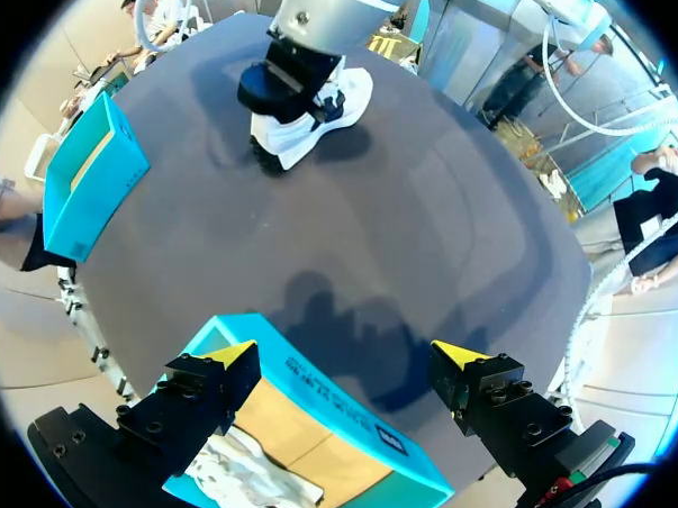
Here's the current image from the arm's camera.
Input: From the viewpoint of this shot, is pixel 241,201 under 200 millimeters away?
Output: nope
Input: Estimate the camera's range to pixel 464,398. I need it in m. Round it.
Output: 0.07 meters
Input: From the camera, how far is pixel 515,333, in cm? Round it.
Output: 35 centimeters
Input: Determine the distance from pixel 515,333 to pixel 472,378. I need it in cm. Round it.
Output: 42 centimeters
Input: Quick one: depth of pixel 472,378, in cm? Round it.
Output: 7 centimeters
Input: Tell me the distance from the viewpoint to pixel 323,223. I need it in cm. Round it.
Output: 37 centimeters
